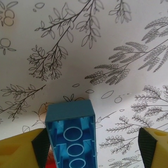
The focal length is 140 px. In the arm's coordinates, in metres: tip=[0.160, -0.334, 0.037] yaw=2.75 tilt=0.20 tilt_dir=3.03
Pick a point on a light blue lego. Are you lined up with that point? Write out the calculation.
Light blue lego: pixel (71, 134)
Spot straight below the gripper: (93, 133)
Error right in the picture ≈ -0.015 m
Error up in the picture ≈ -0.002 m
Picture right, in the arm's axes = (cos(yaw), sin(yaw)) = (cos(2.75), sin(2.75)) = (-0.924, 0.382)
Picture up, in the arm's axes = (-sin(yaw), cos(yaw)) = (-0.382, -0.924)
Move = error right × picture right + error up × picture up = -0.015 × (-0.924, 0.382) + (-0.002) × (-0.382, -0.924) = (0.015, -0.004) m
Goal = tip + move = (0.160, -0.334) + (0.015, -0.004) = (0.175, -0.338) m
Distance to move = √(0.015² + (-0.004)²) = 0.016 m
Lined up (within 0.02 m)? 0.016 < 0.02, so yes
